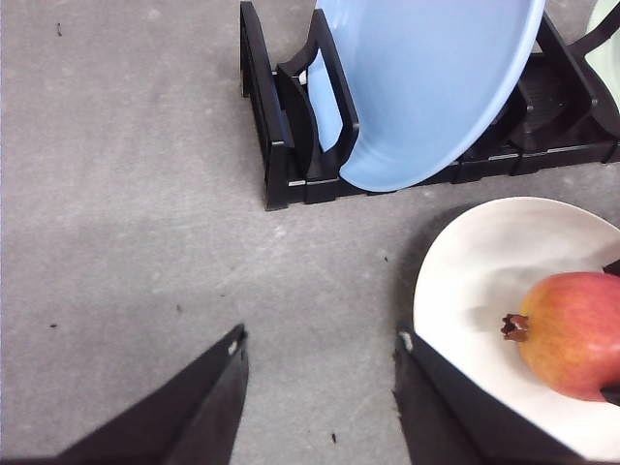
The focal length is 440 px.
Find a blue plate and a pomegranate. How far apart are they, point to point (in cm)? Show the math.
Blue plate: at (433, 68), depth: about 27.8 cm
Pomegranate: at (565, 329), depth: about 24.9 cm
Difference in the image plane: about 17.1 cm
Depth difference = 27.8 - 24.9 = 2.9 cm
Straight-line distance = sqrt(difference in the image plane^2 + depth difference^2) = sqrt(17.1^2 + 2.9^2) = 17.3 cm
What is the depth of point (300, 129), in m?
0.34
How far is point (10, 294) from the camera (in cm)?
27.4
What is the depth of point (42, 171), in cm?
31.2
